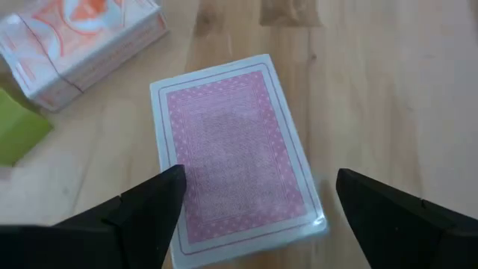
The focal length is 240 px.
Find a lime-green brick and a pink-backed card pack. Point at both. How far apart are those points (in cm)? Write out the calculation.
Lime-green brick: pixel (25, 127), depth ≈ 13.1 cm
Pink-backed card pack: pixel (226, 131), depth ≈ 12.1 cm
Offset in the image plane ≈ 11.0 cm
Depth offset = 13.1 - 12.1 = 1.0 cm
Total distance = √(offset in the image plane² + depth offset²) = √(11.0² + 1.0²) = 11.0 cm
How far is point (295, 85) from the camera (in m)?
0.134
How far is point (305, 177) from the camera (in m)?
0.110
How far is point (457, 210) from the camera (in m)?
0.108
